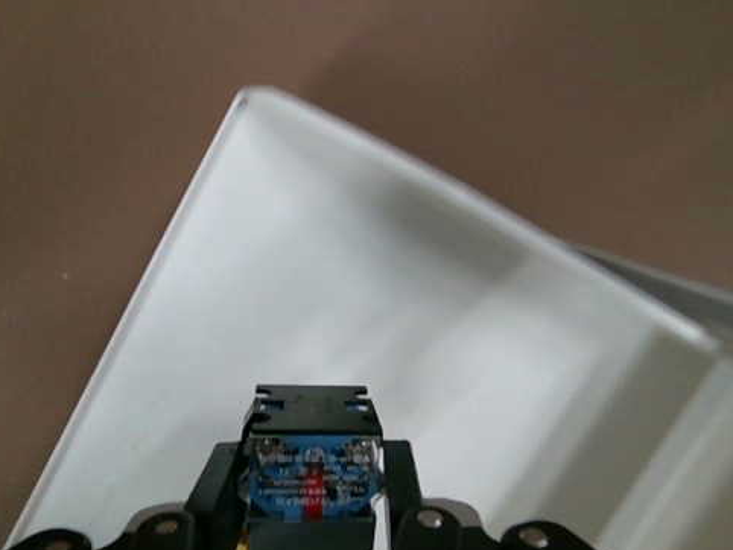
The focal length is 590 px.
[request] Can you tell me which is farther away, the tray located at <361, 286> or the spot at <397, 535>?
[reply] tray located at <361, 286>
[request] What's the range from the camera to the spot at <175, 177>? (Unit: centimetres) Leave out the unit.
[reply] 29.3
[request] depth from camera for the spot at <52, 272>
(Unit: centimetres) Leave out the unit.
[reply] 29.1
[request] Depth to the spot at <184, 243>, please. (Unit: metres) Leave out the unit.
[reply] 0.222
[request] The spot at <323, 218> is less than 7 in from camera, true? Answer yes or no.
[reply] no
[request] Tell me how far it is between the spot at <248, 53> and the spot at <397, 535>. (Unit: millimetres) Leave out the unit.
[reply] 242
